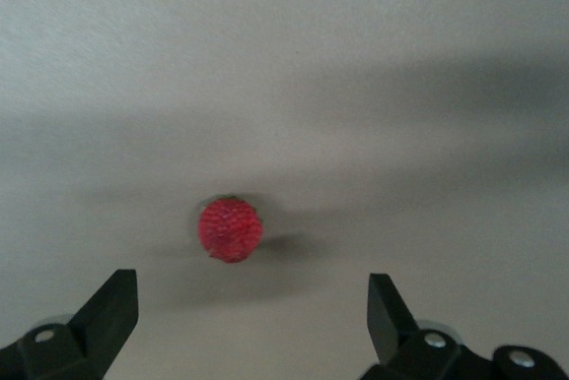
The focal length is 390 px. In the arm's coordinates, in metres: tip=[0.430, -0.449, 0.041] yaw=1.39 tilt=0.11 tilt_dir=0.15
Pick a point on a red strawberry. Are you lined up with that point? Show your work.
Red strawberry: at (230, 229)
Where the gripper would land: (255, 247)
Offset right in the picture ≈ -0.010 m
Offset up in the picture ≈ 0.021 m
Picture right, in the arm's axes = (cos(yaw), sin(yaw)) = (cos(1.39), sin(1.39)) = (0.180, 0.984)
Picture up, in the arm's axes = (-sin(yaw), cos(yaw)) = (-0.984, 0.180)
Move = offset right * picture right + offset up * picture up = -0.010 * (0.180, 0.984) + 0.021 * (-0.984, 0.180) = (-0.022, -0.006) m
Target = tip + move = (0.430, -0.449) + (-0.022, -0.006) = (0.408, -0.455) m
Distance to move = sqrt((-0.022)^2 + (-0.006)^2) = 0.023 m
Lined up (within 0.02 m)? 0.023 >= 0.02, so no
